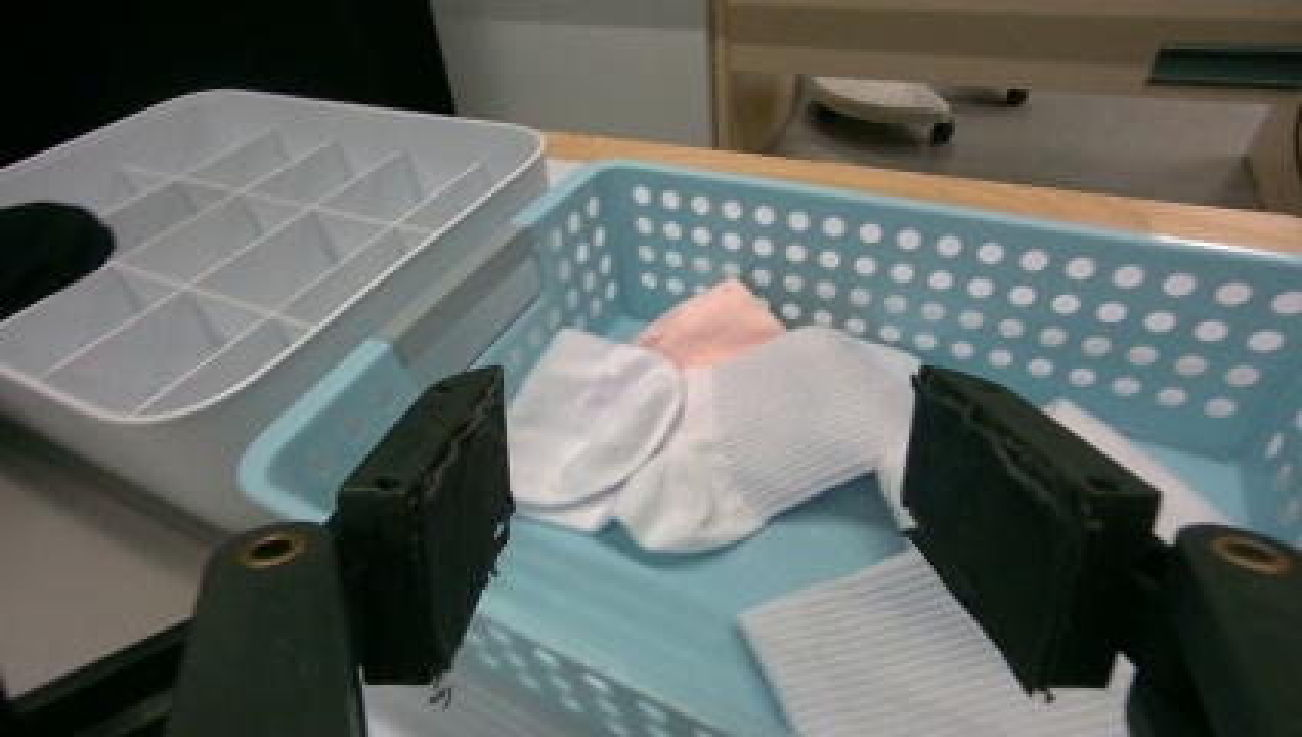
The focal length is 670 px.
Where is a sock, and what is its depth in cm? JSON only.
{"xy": [796, 413], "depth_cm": 25.4}
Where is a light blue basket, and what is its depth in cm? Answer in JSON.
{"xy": [1140, 327], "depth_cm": 23.9}
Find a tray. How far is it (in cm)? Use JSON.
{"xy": [290, 207], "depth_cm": 37.0}
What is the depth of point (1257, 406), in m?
0.235
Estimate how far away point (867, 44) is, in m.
1.306
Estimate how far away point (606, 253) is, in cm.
32.4
